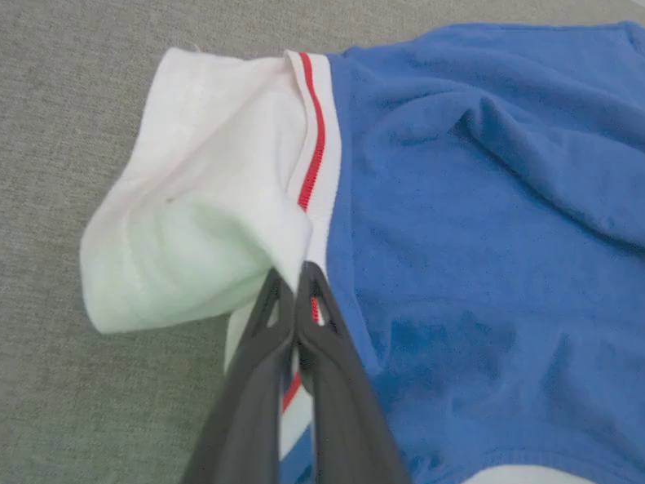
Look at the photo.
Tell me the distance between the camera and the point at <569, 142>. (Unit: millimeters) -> 211
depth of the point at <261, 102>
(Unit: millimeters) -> 138
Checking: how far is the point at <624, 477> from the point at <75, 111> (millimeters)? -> 268
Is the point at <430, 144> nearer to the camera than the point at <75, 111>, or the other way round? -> point at <75, 111>
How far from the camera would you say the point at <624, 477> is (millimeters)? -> 172
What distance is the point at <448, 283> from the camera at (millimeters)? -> 167
